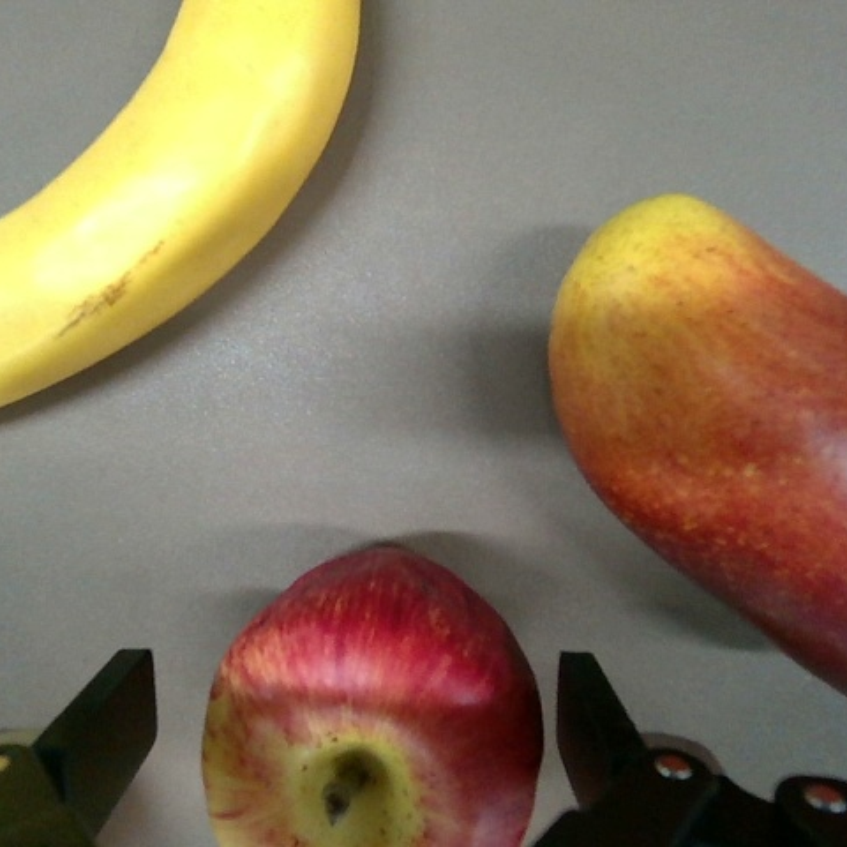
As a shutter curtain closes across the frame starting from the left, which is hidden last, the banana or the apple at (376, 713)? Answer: The apple
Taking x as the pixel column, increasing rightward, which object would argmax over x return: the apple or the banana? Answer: The apple
